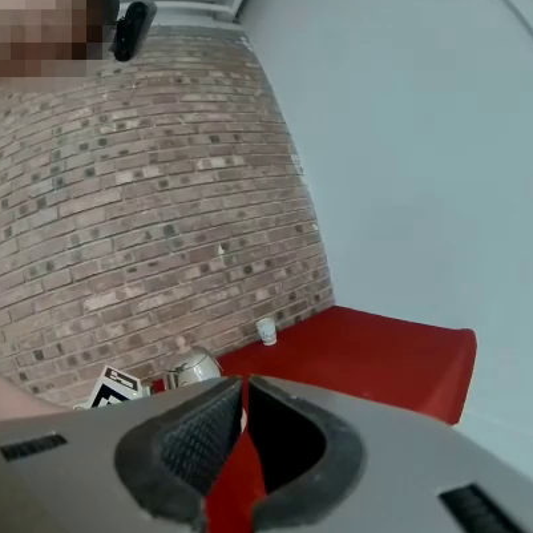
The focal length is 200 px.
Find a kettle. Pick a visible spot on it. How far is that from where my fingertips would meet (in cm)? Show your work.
Where the fingertips would meet: at (230, 373), depth ≈ 10.7 cm
Kettle: at (193, 366), depth ≈ 36.6 cm
Ahead = object depth - fingertip depth = 36.6 - 10.7 = 25.9 cm
Right of the fingertips ≈ -9.0 cm
Down from the fingertips ≈ 11.6 cm
Straight-line distance = √(ahead² + right² + down²) = √(25.9² + (-9.0)² + 11.6²) = 29.8 cm
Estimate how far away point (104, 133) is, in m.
0.589
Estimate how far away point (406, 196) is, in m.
0.542
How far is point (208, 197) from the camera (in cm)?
75.6
